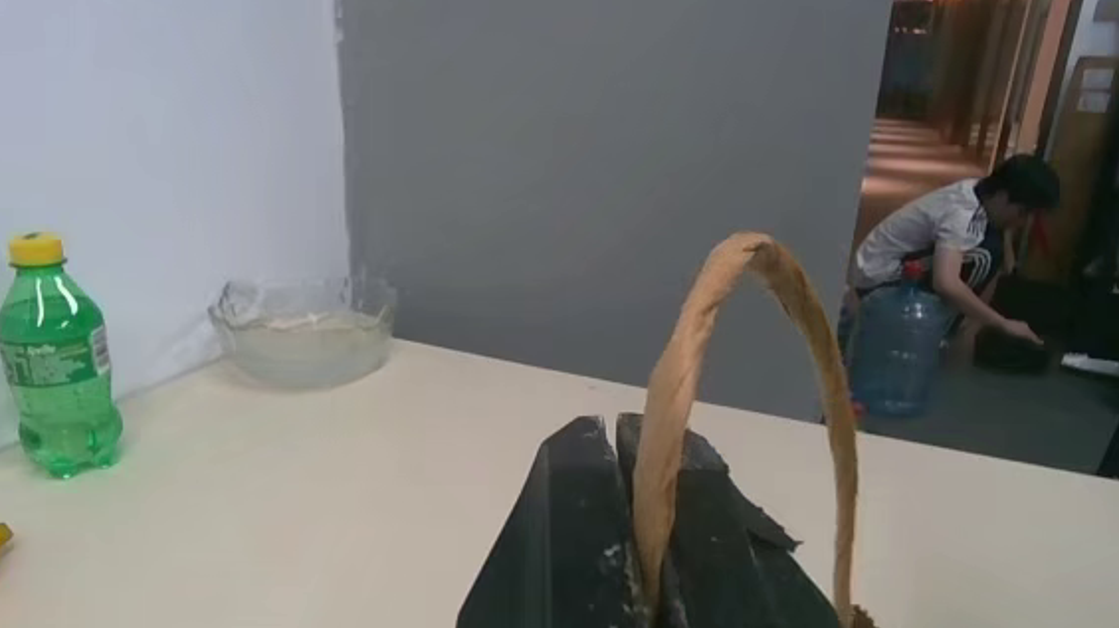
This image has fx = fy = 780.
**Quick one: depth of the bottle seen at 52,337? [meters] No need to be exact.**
About 0.50 m from the camera.

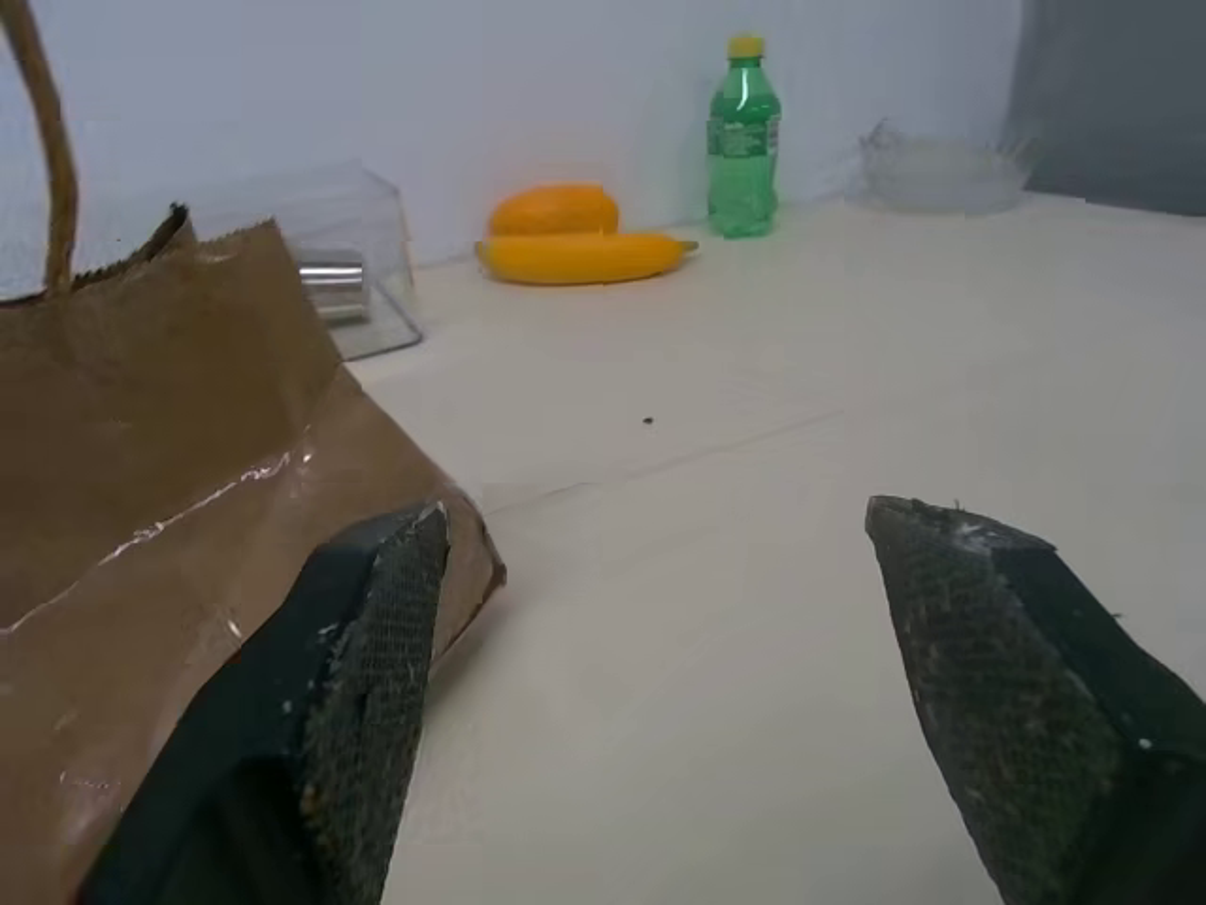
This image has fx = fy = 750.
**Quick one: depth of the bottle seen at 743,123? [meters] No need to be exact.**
About 0.62 m from the camera.

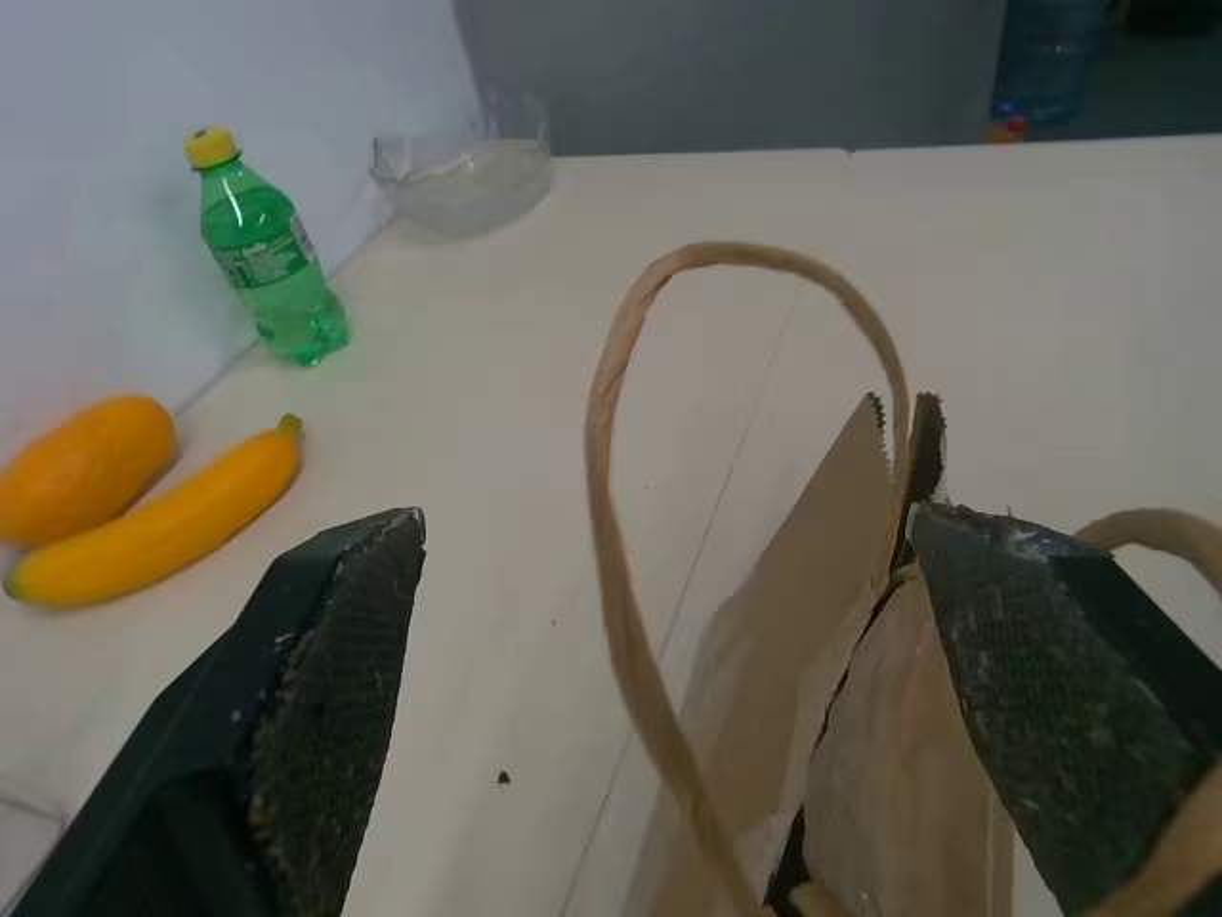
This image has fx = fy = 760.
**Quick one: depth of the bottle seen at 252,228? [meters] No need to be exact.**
About 0.48 m from the camera.

